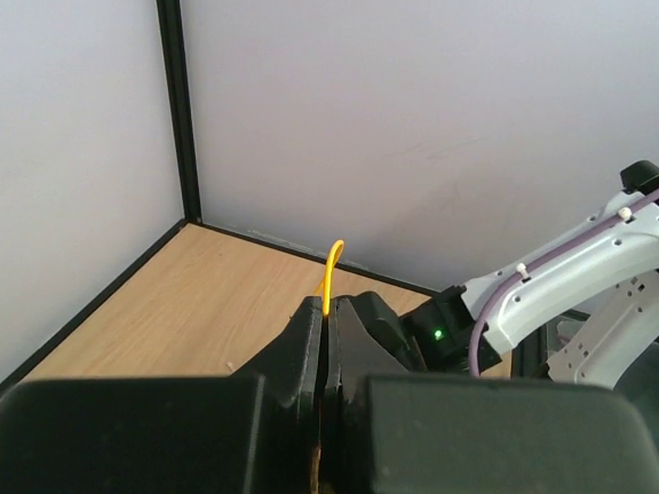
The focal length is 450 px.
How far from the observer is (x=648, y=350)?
31.82 inches

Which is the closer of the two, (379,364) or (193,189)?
(379,364)

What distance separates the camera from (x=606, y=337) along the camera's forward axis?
0.480m

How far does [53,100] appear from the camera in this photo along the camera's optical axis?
2.040ft

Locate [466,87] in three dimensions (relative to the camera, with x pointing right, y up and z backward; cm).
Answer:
(21.2, 24.8, -70.1)

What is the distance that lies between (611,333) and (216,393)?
0.547 metres

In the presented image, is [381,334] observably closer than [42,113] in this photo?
Yes

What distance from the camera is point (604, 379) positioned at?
0.499m

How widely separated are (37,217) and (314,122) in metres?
0.475

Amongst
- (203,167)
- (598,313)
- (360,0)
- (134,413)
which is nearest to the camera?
(134,413)

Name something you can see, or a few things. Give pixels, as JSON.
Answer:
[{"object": "yellow wire", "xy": [332, 261]}]

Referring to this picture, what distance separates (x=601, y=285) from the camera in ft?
1.263

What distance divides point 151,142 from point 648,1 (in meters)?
0.798

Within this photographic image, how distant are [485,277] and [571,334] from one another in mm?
507

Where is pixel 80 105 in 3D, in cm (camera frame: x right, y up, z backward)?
(-37.6, 21.3, -67.1)

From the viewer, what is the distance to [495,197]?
79.3 cm

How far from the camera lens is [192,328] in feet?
2.489

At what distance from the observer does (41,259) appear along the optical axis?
682 mm
